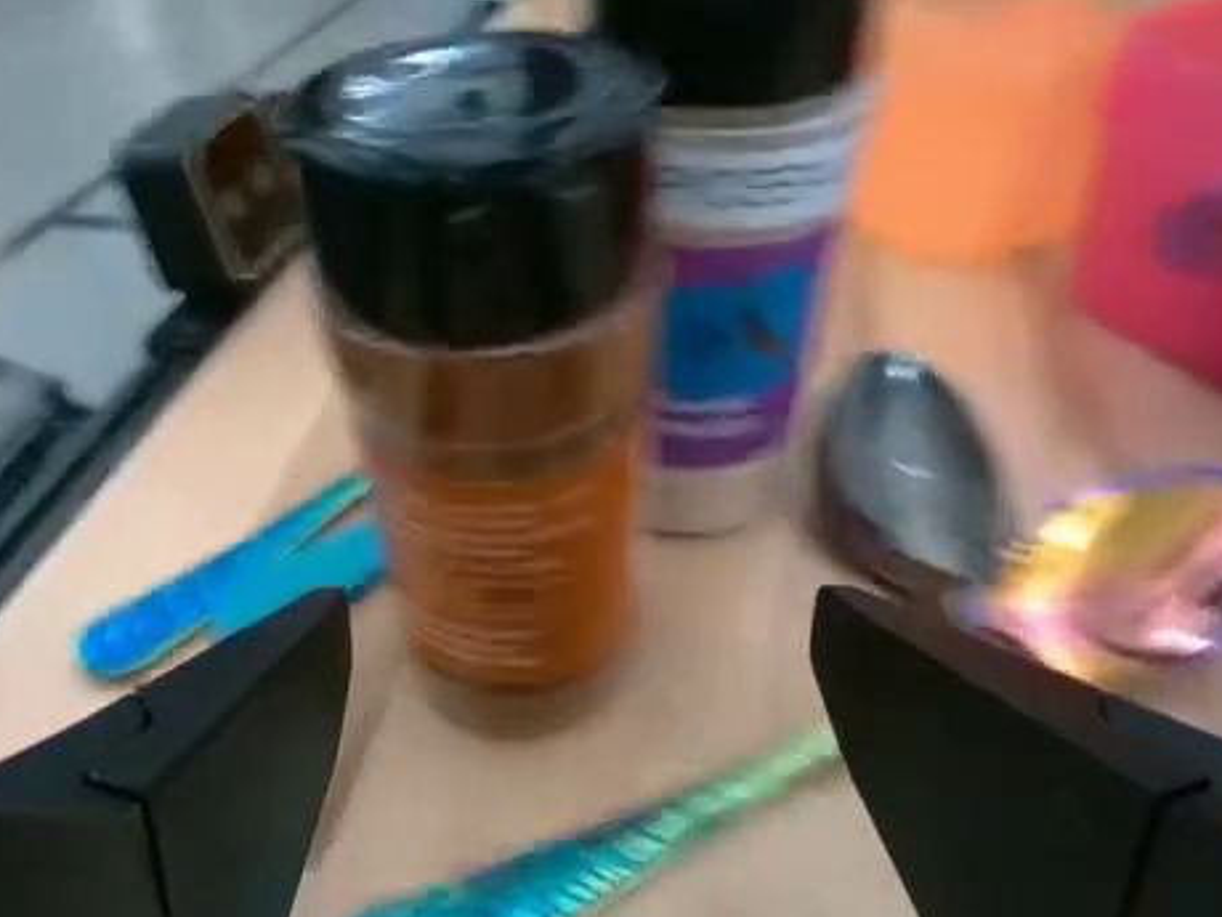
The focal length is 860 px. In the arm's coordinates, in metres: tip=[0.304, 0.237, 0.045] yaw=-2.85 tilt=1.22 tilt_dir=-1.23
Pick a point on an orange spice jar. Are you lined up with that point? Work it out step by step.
Orange spice jar: pixel (479, 389)
Going straight down, the gripper lands at: (599, 804)
Gap right in the image: about -0.008 m
Gap up in the image: about 0.014 m
Image right, in the arm's axes = (cos(yaw), sin(yaw)) = (cos(-2.85), sin(-2.85)) = (-0.958, -0.287)
Image up, in the arm's axes = (-sin(yaw), cos(yaw)) = (0.287, -0.958)
Move = gap right * image right + gap up * image up = -0.008 * (-0.958, -0.287) + 0.014 * (0.287, -0.958) = (0.012, -0.011) m
New position = tip + move = (0.304, 0.237) + (0.012, -0.011) = (0.316, 0.226) m
Length of the move = sqrt(0.012^2 + (-0.011)^2) = 0.016 m
Lined up (within 0.02 m)? 0.016 < 0.02, so yes
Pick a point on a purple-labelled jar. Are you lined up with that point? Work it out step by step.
Purple-labelled jar: pixel (745, 232)
Going straight down, the gripper lands at: (599, 804)
Gap right in the image: about 0.032 m
Gap up in the image: about 0.057 m
Image right, in the arm's axes = (cos(yaw), sin(yaw)) = (cos(-2.85), sin(-2.85)) = (-0.958, -0.287)
Image up, in the arm's axes = (-sin(yaw), cos(yaw)) = (0.287, -0.958)
Move = gap right * image right + gap up * image up = 0.032 * (-0.958, -0.287) + 0.057 * (0.287, -0.958) = (-0.014, -0.064) m
New position = tip + move = (0.304, 0.237) + (-0.014, -0.064) = (0.290, 0.173) m
Length of the move = sqrt((-0.014)^2 + (-0.064)^2) = 0.066 m
Lined up (within 0.02 m)? 0.066 >= 0.02, so no
